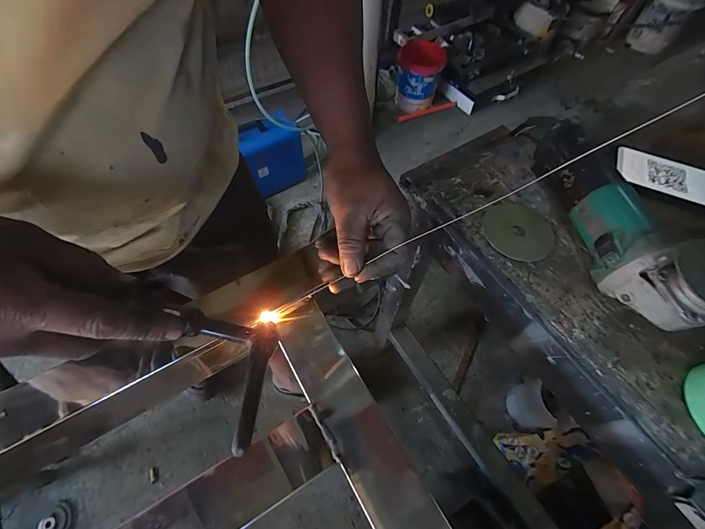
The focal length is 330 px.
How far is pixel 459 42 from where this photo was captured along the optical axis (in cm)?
146.9

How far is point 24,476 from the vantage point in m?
0.782

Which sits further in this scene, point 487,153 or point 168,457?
point 168,457

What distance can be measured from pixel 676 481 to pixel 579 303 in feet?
0.558

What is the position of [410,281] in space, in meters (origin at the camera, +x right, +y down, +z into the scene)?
(0.105, 0.031, 0.584)

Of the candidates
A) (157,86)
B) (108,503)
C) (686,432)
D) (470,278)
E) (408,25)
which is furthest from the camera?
(408,25)

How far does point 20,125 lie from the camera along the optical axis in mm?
171

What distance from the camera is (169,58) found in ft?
0.782

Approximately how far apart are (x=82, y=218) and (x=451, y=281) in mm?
948

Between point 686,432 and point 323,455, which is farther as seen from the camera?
point 323,455

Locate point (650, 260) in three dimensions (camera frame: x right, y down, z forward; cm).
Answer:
(26.5, -0.3, 29.0)

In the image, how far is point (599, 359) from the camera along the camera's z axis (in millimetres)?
315

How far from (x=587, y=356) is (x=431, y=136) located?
1288 millimetres

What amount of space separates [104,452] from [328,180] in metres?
1.086

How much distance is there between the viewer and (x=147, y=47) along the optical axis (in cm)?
22.4

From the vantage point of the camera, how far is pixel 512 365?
99.6 centimetres

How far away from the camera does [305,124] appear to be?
1230 mm

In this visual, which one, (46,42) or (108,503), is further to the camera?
(108,503)

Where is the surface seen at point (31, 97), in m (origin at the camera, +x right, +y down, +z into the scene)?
(-0.160, -0.083, 0.164)

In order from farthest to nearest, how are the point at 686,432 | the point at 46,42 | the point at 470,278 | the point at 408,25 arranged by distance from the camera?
the point at 408,25
the point at 470,278
the point at 686,432
the point at 46,42

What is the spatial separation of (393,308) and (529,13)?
1613 millimetres

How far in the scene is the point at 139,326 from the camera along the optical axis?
0.193 meters

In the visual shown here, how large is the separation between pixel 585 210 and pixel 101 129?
1.425 feet
